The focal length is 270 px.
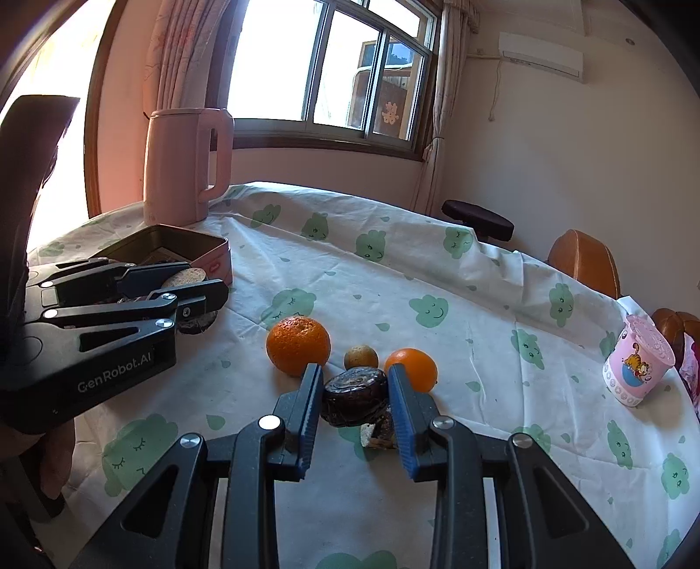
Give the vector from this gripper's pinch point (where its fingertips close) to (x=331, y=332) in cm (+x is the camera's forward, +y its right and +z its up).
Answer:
(10.8, -2.0, 0.9)

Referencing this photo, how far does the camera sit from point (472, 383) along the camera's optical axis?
20.5 centimetres

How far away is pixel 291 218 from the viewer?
41.7cm

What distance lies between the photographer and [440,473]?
6.2cm

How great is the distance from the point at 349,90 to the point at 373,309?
1781mm

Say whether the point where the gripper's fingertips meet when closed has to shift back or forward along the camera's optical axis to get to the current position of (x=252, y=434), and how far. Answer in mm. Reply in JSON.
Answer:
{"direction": "back", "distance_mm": 61}

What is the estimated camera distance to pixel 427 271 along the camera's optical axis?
34.8 cm

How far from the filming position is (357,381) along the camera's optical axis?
0.370ft

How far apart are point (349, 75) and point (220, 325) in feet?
6.075

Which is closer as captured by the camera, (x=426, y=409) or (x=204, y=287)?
(x=426, y=409)

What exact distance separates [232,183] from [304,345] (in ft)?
4.047

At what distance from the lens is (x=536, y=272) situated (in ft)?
1.052

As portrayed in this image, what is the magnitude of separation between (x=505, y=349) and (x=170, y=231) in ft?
1.400

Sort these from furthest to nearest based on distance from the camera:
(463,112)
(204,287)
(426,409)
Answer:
1. (463,112)
2. (204,287)
3. (426,409)

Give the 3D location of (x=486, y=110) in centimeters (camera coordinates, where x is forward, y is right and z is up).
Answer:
(174.5, 120.6, 171.9)

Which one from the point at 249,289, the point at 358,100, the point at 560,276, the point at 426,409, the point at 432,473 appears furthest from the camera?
the point at 358,100

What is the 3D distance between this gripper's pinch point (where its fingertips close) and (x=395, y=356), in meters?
0.068

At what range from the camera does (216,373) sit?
0.178 meters

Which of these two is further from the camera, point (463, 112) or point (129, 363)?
point (463, 112)

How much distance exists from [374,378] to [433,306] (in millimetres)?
209

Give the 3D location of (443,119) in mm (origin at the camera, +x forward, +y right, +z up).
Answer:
(1782, 757, 1522)

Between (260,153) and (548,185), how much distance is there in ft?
7.228

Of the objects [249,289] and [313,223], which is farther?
[313,223]

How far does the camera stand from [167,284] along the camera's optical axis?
5.52 inches

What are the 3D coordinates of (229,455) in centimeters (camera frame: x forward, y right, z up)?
(6.3, -3.6, -4.5)

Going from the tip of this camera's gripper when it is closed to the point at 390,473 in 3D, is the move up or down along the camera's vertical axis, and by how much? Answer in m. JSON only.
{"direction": "down", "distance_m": 0.068}

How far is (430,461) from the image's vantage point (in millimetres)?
64
